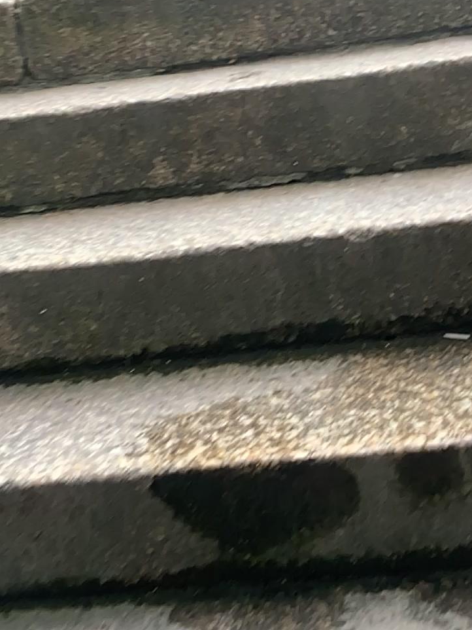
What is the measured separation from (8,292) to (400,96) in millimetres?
695

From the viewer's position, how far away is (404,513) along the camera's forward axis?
1.22m

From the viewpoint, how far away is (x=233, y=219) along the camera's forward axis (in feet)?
5.18

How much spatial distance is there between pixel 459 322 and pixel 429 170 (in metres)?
0.30

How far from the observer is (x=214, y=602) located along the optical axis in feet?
4.10

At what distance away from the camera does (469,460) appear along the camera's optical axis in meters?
1.17

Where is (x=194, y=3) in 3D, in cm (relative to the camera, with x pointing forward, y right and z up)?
(195, -8, 59)

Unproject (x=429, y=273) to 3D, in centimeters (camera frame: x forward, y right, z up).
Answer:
(145, 27, 6)

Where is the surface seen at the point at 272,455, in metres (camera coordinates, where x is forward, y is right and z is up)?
(1.22, 0.04, -0.16)

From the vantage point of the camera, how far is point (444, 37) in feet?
6.11

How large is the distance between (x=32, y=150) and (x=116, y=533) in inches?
29.9

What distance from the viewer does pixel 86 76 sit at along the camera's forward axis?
199cm

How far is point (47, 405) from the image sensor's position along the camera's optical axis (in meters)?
1.45

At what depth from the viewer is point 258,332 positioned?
4.99 feet

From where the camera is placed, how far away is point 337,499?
122cm
